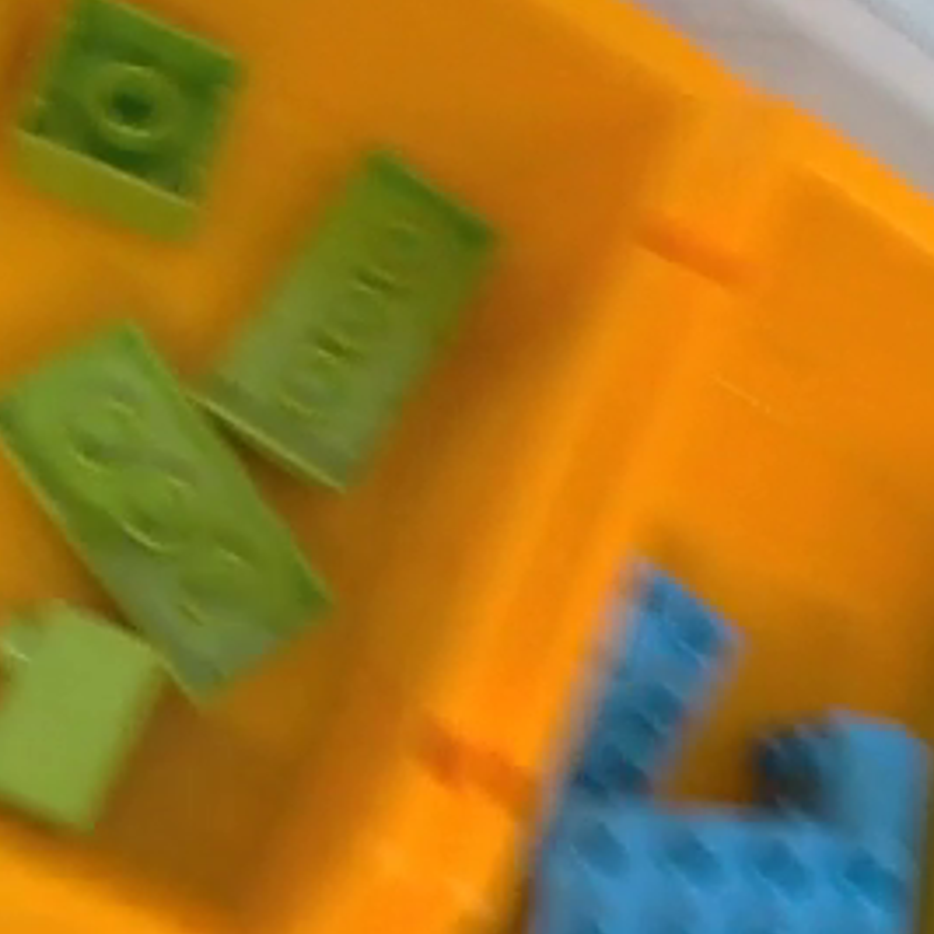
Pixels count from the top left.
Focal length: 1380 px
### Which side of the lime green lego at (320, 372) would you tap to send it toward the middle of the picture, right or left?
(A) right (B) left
(B)

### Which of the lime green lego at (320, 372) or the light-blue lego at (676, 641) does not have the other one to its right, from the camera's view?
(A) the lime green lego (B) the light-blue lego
(B)

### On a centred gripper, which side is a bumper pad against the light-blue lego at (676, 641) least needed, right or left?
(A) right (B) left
(B)

